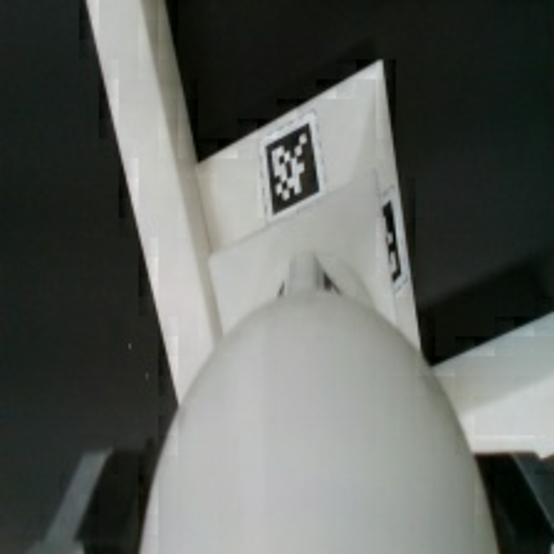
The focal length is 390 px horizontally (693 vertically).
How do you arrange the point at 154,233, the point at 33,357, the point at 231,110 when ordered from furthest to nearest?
the point at 33,357 → the point at 231,110 → the point at 154,233

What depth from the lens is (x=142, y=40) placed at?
150 mm

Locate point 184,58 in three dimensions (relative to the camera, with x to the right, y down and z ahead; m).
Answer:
(-0.044, -0.055, 0.179)

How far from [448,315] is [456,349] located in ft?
0.036

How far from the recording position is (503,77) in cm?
17.3

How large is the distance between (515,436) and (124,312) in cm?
18.4

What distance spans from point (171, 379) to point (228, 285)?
0.293ft

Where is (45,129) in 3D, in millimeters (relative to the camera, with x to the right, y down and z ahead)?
(-113, -39, 188)

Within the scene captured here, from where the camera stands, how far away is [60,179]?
7.53 inches

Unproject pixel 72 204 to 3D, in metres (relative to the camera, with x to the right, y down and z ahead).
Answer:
(-0.102, -0.019, 0.193)

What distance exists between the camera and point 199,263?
164 mm

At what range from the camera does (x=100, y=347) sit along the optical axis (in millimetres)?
204

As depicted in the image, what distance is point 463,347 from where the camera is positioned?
7.60 inches

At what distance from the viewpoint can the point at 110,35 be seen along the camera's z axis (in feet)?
0.492

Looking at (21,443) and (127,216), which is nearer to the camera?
(127,216)

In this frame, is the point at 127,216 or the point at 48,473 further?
the point at 48,473

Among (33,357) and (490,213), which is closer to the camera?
(490,213)

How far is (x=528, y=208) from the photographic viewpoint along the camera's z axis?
0.594ft

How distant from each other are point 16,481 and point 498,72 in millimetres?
274

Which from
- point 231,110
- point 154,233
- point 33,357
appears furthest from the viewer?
point 33,357

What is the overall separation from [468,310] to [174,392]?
15.0 cm

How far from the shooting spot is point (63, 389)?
0.208m

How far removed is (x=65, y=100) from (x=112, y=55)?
5.0 centimetres
